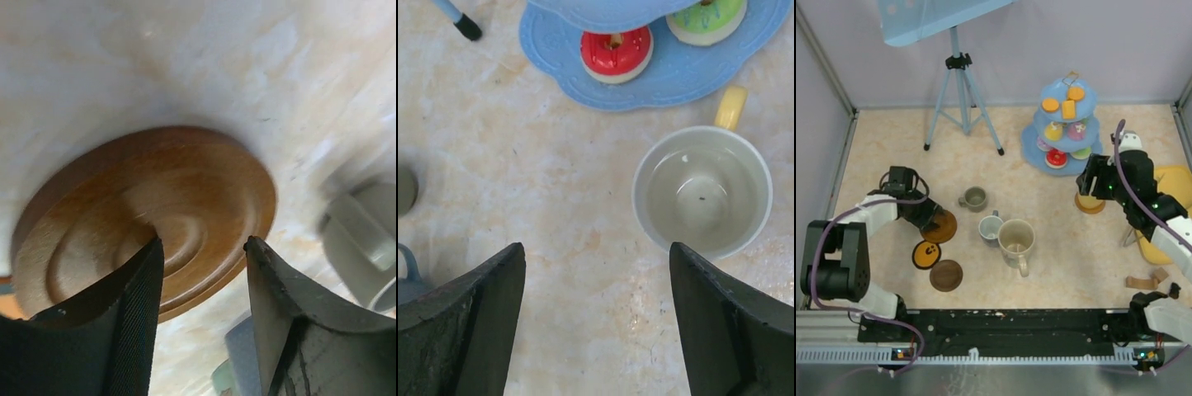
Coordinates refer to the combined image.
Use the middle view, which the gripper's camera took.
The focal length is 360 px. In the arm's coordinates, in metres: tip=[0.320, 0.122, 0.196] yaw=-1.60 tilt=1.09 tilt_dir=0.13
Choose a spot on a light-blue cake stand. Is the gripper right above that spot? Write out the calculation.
Light-blue cake stand: at (686, 78)
Where the gripper would land: (657, 261)
Offset right in the image ~ 0.033 m
Offset up in the image ~ 0.162 m
Image right, in the arm's axes = (cos(yaw), sin(yaw)) = (cos(-1.60), sin(-1.60)) = (-0.029, -1.000)
Image up, in the arm's axes = (-sin(yaw), cos(yaw)) = (1.000, -0.029)
Move = offset right * image right + offset up * image up = 0.033 * (-0.029, -1.000) + 0.162 * (1.000, -0.029) = (0.161, -0.038) m
Target = tip + move = (0.320, 0.122) + (0.161, -0.038) = (0.481, 0.084) m
Distance to move = sqrt(0.161**2 + (-0.038)**2) = 0.165 m
Lined up (within 0.02 m)? 0.165 >= 0.02, so no
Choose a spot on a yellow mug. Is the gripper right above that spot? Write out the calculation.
Yellow mug: at (702, 193)
Where the gripper would land: (657, 261)
Offset right in the image ~ 0.042 m
Offset up in the image ~ 0.058 m
Image right, in the arm's axes = (cos(yaw), sin(yaw)) = (cos(-1.60), sin(-1.60)) = (-0.029, -1.000)
Image up, in the arm's axes = (-sin(yaw), cos(yaw)) = (1.000, -0.029)
Move = offset right * image right + offset up * image up = 0.042 * (-0.029, -1.000) + 0.058 * (1.000, -0.029) = (0.057, -0.044) m
Target = tip + move = (0.320, 0.122) + (0.057, -0.044) = (0.377, 0.078) m
Distance to move = sqrt(0.057**2 + (-0.044)**2) = 0.072 m
Lined up (within 0.02 m)? 0.072 >= 0.02, so no
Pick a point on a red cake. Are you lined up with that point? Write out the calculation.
Red cake: at (615, 52)
Where the gripper would land: (657, 261)
Offset right in the image ~ -0.025 m
Offset up in the image ~ 0.179 m
Image right, in the arm's axes = (cos(yaw), sin(yaw)) = (cos(-1.60), sin(-1.60)) = (-0.029, -1.000)
Image up, in the arm's axes = (-sin(yaw), cos(yaw)) = (1.000, -0.029)
Move = offset right * image right + offset up * image up = -0.025 * (-0.029, -1.000) + 0.179 * (1.000, -0.029) = (0.180, 0.020) m
Target = tip + move = (0.320, 0.122) + (0.180, 0.020) = (0.500, 0.142) m
Distance to move = sqrt(0.180**2 + 0.020**2) = 0.181 m
Lined up (within 0.02 m)? 0.181 >= 0.02, so no
